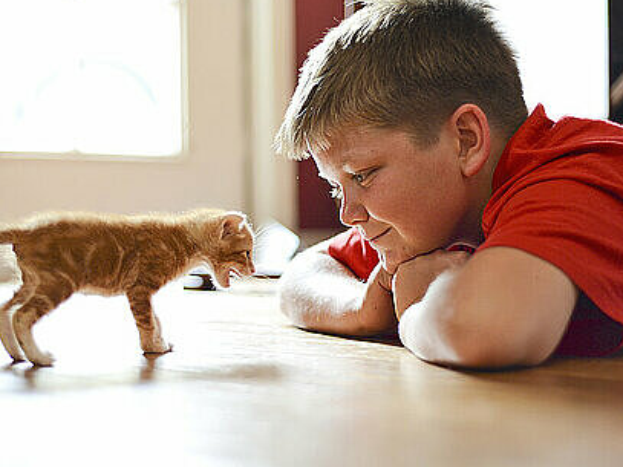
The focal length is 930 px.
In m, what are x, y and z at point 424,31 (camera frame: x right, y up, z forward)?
(0.14, 0.24, 1.12)

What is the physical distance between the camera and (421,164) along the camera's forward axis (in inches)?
42.3

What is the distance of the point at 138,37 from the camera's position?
12.0 ft

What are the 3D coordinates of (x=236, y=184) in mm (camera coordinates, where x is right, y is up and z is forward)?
(-319, 208, 3955)

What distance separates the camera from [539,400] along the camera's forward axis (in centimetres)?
77

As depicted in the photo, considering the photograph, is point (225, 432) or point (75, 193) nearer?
point (225, 432)

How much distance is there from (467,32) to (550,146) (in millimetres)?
180

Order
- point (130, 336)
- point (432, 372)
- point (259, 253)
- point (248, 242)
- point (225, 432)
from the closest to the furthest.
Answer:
point (225, 432) → point (432, 372) → point (248, 242) → point (130, 336) → point (259, 253)

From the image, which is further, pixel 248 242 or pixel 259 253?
pixel 259 253

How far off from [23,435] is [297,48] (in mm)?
3424

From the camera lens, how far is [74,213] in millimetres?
1003

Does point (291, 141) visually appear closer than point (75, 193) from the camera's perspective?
Yes

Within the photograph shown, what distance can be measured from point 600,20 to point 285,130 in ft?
7.34

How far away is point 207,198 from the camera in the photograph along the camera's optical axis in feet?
12.5

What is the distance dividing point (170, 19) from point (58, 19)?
1.62 ft

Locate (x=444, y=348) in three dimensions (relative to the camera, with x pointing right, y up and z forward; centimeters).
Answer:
(13, -12, 94)

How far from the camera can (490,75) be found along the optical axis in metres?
1.14

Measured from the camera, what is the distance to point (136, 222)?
3.34ft

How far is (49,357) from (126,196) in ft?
8.53

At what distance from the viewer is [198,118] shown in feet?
12.5

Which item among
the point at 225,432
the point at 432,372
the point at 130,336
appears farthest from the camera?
the point at 130,336

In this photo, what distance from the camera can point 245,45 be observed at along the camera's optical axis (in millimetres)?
3986

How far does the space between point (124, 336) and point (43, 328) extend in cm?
19
